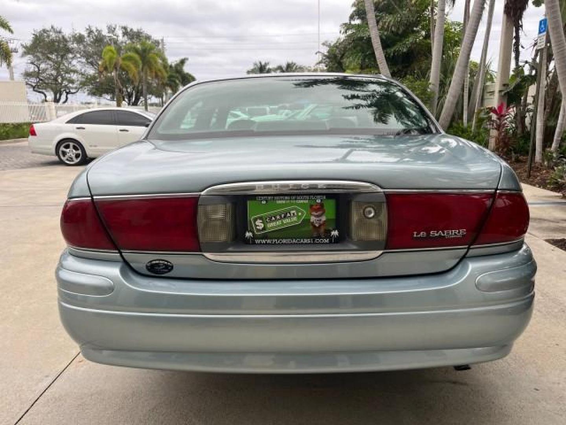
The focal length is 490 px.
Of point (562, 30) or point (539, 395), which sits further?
point (562, 30)

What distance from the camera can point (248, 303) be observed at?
1.70 metres

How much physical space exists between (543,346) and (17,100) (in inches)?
1202

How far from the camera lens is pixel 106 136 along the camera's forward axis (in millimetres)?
11312

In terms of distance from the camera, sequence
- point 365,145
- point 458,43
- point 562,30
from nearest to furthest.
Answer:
point 365,145 < point 562,30 < point 458,43

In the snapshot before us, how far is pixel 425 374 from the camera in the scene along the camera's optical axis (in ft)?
8.27

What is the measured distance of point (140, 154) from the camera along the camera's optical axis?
213 centimetres

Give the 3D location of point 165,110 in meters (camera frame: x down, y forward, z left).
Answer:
(-0.63, 2.99, 0.72)

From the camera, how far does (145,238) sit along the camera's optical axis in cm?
180

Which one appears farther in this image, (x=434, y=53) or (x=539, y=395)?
(x=434, y=53)

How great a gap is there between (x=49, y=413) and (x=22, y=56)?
56250mm

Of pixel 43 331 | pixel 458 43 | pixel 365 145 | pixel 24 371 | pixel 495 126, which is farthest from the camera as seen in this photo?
pixel 458 43

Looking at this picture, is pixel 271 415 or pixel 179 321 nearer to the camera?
pixel 179 321

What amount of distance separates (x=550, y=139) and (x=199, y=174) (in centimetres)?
962

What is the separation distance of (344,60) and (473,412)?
24304 millimetres

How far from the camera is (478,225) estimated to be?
5.85 feet

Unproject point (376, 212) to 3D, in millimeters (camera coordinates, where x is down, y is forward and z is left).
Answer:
(-1, 1741, -335)

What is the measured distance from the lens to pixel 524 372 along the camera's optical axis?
250 cm

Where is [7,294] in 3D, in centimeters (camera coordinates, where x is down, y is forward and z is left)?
(61, 359, 203)

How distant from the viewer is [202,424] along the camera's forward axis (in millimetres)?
2123

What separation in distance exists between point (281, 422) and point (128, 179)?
123 centimetres

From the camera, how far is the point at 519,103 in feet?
33.9

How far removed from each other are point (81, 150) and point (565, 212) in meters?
9.99
